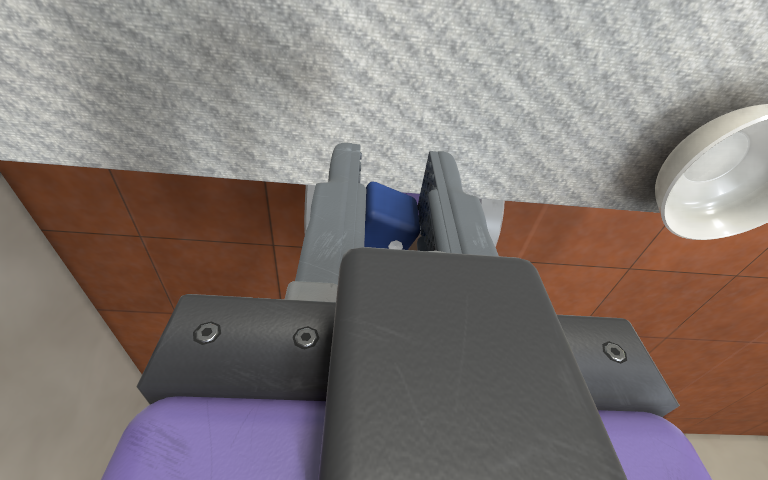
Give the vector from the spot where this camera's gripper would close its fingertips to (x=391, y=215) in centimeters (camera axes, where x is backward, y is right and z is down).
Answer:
(1.2, 0.0, 1.7)

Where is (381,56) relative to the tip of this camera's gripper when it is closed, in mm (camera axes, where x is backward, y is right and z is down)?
(-105, -5, -103)

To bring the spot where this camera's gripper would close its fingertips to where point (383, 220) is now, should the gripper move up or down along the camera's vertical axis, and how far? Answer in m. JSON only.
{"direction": "down", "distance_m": 0.019}

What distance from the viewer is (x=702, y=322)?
1.94 meters

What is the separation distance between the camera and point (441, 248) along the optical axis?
0.11 metres

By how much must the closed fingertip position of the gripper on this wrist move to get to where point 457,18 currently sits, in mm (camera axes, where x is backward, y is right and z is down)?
(-90, 46, -121)

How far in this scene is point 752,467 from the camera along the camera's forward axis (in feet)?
9.49

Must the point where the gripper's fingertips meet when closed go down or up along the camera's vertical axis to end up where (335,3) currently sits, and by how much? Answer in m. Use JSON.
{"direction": "up", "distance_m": 0.127}

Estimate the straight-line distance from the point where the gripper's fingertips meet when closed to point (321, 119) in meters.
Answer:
0.16

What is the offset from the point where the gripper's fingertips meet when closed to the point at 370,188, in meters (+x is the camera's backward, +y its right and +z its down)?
(0.004, -0.009, 0.006)

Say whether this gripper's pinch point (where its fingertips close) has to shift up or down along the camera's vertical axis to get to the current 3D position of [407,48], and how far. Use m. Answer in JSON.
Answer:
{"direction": "up", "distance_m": 0.107}

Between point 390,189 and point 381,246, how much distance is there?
0.082 ft

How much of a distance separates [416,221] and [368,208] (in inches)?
0.82

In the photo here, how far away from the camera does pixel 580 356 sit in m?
0.07

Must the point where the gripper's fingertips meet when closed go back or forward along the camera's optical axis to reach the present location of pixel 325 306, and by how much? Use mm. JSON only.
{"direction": "back", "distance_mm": 82}

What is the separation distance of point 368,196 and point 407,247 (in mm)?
26

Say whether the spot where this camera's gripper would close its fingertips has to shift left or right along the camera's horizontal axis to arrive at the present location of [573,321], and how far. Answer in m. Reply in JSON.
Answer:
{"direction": "right", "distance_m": 0.037}

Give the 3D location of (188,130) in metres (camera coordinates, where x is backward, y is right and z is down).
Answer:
(-0.297, -0.158, -0.088)

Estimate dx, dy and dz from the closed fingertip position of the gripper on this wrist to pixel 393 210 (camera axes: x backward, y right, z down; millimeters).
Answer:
(9, 1, 15)

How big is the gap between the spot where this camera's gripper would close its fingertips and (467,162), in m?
0.18
